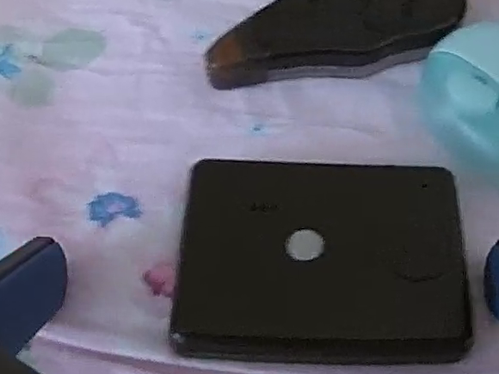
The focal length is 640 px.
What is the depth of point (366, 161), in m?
0.170
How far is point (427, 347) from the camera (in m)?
0.129
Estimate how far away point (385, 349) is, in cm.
12.9
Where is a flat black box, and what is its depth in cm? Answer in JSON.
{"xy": [323, 264], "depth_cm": 14.1}
